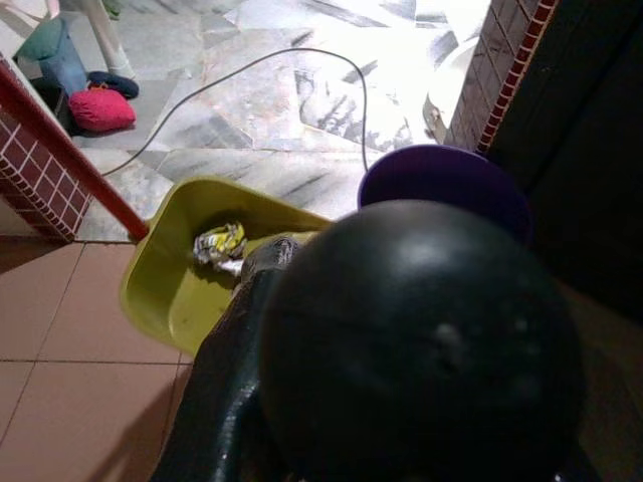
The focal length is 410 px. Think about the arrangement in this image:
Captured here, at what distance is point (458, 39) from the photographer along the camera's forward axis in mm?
1465

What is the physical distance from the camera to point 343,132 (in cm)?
119.8

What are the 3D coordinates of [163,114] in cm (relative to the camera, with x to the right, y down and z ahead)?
(-48.9, -38.0, 125.6)

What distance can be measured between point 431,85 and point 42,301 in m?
1.147

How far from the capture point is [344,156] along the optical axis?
114.1 cm

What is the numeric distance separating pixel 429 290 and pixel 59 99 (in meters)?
1.385

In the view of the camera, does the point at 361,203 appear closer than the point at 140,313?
No

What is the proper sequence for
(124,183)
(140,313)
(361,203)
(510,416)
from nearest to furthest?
(510,416) < (140,313) < (361,203) < (124,183)

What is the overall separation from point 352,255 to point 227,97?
1339 millimetres

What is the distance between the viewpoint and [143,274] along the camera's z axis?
0.565 meters

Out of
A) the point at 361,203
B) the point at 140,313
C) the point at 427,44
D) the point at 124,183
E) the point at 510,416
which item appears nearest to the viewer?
the point at 510,416

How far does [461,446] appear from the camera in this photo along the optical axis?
2.63 inches

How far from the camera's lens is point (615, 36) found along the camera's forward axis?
1.742 ft

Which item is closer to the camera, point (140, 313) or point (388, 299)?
point (388, 299)

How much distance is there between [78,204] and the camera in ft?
3.344

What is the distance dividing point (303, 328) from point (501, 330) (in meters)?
0.034

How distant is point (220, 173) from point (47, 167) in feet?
1.295

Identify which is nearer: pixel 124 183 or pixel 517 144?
pixel 517 144

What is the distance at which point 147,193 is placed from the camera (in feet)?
3.545

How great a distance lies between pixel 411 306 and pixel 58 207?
1088 mm

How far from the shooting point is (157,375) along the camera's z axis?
83.4 centimetres

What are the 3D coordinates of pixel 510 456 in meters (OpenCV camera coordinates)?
(0.032, 0.037, 0.069)

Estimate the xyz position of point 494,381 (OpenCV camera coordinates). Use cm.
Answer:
(2.8, 2.3, 6.7)
